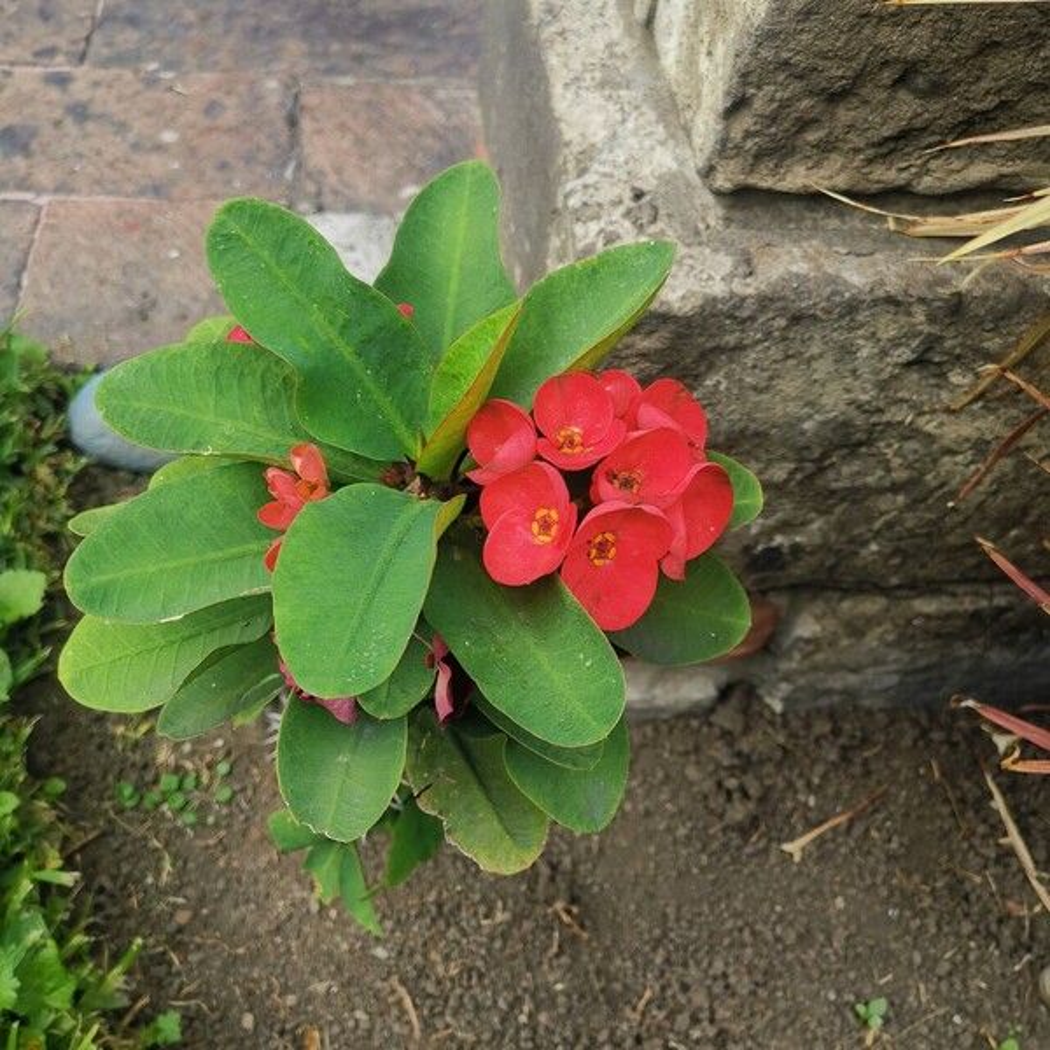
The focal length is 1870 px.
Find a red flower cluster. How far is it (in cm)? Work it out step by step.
Position in the image: (622, 489)
Edge pixels: (471, 471), (730, 506)
Size in the image = sqrt((730 - 471)**2 + (506 - 471)**2) = 261 px
Physical size ~ 10.8 cm
Depth = focal length * physical size / size in the image = 1870 * 10.8 / 261 = 77.4 cm
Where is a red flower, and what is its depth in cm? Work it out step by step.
Position in the image: (293, 492)
Edge pixels: (263, 560), (314, 445)
Size in the image = sqrt((314 - 263)**2 + (560 - 445)**2) = 126 px
Physical size ~ 5.4 cm
Depth = focal length * physical size / size in the image = 1870 * 5.4 / 126 = 80.1 cm
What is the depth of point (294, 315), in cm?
80.1
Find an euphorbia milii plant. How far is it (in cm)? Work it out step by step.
Position in the image: (412, 534)
Edge pixels: (375, 928), (438, 177)
Size in the image = sqrt((438 - 375)**2 + (928 - 177)**2) = 754 px
Physical size ~ 32.7 cm
Depth = focal length * physical size / size in the image = 1870 * 32.7 / 754 = 81.1 cm
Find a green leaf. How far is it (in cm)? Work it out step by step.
Position in the image: (214, 405)
Edge pixels: (105, 380), (378, 464)
Size in the image = sqrt((378 - 105)**2 + (464 - 380)**2) = 286 px
Physical size ~ 12.6 cm
Depth = focal length * physical size / size in the image = 1870 * 12.6 / 286 = 82.4 cm
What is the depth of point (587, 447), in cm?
77.1
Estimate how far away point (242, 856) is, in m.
1.182
